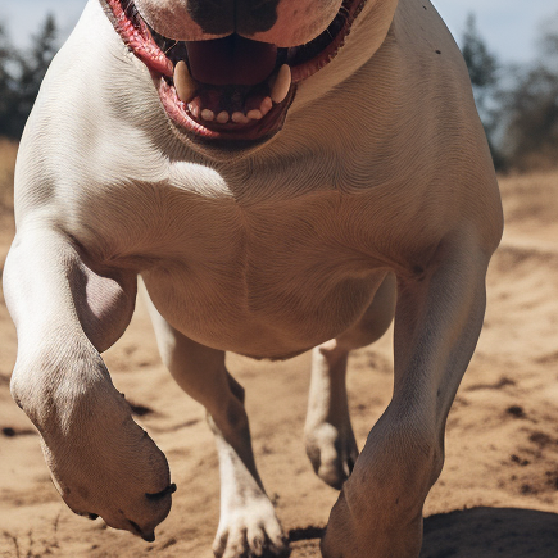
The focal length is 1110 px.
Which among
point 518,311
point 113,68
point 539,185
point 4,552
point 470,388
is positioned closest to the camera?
point 113,68

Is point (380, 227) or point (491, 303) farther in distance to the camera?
point (491, 303)

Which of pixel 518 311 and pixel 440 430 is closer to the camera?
pixel 440 430

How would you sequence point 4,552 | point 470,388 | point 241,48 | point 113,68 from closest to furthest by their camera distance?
point 241,48, point 113,68, point 4,552, point 470,388

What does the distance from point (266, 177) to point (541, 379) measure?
3781mm

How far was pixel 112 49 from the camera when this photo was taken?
257 centimetres

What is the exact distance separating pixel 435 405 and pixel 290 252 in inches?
20.8

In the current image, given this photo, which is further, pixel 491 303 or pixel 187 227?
pixel 491 303

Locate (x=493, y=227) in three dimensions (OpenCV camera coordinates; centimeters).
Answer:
(54, -13, 281)

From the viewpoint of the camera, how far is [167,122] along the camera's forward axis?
2.47 m

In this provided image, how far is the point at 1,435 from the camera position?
5.20 metres

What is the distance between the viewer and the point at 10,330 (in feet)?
24.6

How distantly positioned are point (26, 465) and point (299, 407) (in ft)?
4.37

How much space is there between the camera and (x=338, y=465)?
3888mm

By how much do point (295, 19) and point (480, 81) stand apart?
47.6 m

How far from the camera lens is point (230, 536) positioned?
3.50 m

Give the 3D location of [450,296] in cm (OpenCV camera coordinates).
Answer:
(38, 4, 252)

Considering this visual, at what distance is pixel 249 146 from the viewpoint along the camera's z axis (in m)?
2.11

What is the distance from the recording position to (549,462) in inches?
162

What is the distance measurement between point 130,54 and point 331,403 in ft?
5.79

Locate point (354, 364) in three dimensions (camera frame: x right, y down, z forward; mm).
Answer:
(410, 459, 6182)

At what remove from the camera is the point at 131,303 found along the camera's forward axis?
278 centimetres

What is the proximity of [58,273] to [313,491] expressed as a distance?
198 cm
